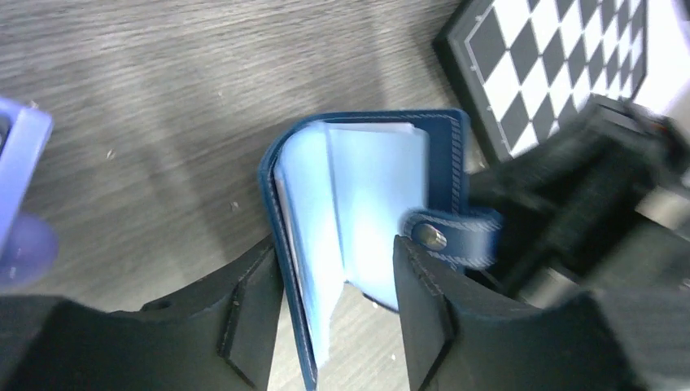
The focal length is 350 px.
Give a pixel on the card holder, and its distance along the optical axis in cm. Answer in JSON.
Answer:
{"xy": [366, 180], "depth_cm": 15.9}

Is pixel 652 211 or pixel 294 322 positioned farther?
pixel 294 322

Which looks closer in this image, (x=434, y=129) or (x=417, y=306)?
(x=417, y=306)

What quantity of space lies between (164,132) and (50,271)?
6.4 centimetres

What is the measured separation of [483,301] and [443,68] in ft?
0.65

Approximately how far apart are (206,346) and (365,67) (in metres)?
0.17

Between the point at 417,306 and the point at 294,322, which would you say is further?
the point at 294,322

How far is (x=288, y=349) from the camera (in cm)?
20.6

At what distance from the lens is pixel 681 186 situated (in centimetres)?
9.9

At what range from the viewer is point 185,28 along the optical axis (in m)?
0.14

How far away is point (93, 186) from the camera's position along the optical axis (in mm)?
128

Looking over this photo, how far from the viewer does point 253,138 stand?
0.535 ft

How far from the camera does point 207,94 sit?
146mm

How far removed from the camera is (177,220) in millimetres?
150

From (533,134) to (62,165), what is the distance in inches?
12.38

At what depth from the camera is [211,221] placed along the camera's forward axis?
0.16m

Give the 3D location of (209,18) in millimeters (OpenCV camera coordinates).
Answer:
(-54, -71, 140)

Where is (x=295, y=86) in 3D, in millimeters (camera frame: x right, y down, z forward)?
(-24, -53, 171)
